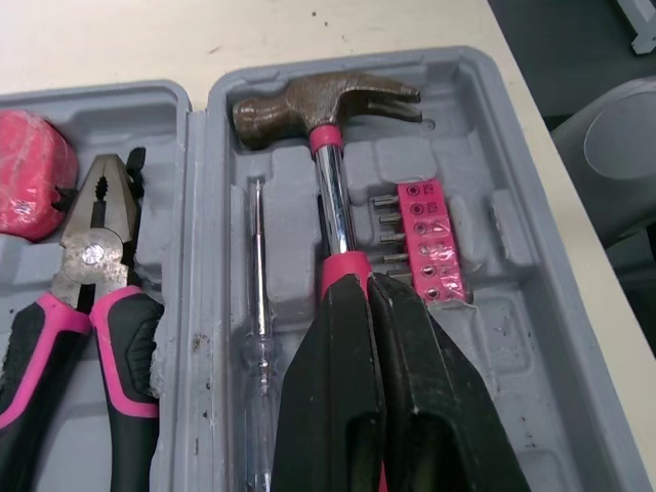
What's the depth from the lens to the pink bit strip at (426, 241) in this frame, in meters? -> 0.138 meters from the camera.
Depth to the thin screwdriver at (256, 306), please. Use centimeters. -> The camera is 13.5 centimeters from the thin screwdriver at (256, 306).
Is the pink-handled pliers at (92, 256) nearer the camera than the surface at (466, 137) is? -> Yes.
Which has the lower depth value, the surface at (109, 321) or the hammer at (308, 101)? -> The surface at (109, 321).
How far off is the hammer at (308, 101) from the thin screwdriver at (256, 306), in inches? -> approx 3.3 inches
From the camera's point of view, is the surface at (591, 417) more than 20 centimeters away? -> No.
